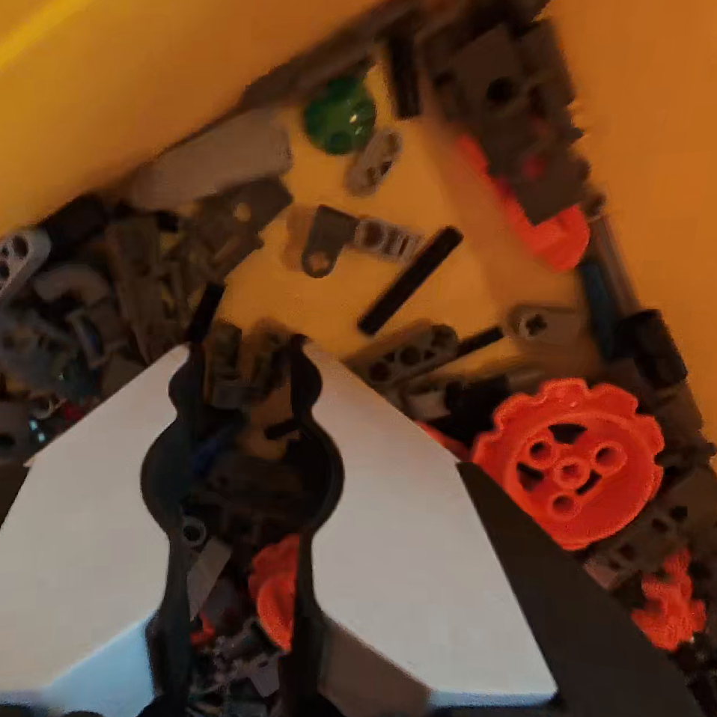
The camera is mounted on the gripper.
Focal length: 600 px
* **depth reading for pixel (450, 272):** 15.1 cm
* **pixel (477, 648) depth estimate:** 6.9 cm
* **camera-nearest of pixel (420, 635) and pixel (653, 397):** pixel (420, 635)
* **depth separation pixel (357, 412) to pixel (299, 306):** 4.5 cm
* **depth to pixel (331, 138):** 13.9 cm
